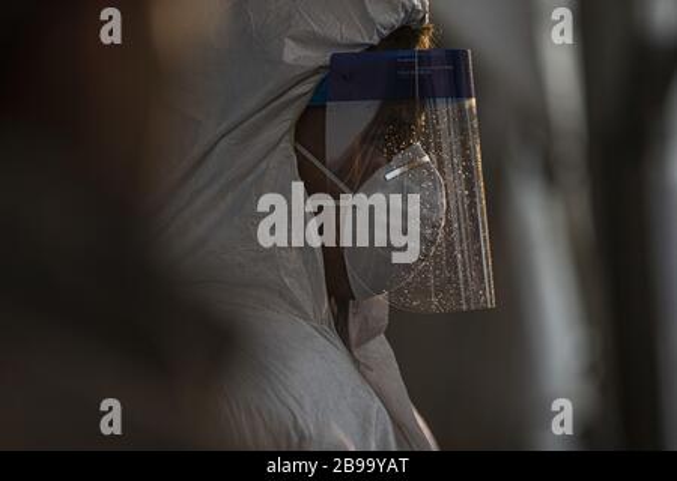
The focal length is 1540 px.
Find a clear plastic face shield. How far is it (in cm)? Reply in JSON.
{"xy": [409, 179], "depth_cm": 130.8}
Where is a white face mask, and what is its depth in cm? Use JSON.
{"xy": [402, 212], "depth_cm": 131.5}
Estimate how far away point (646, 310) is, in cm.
169.9
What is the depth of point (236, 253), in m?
1.287
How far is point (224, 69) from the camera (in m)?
1.266
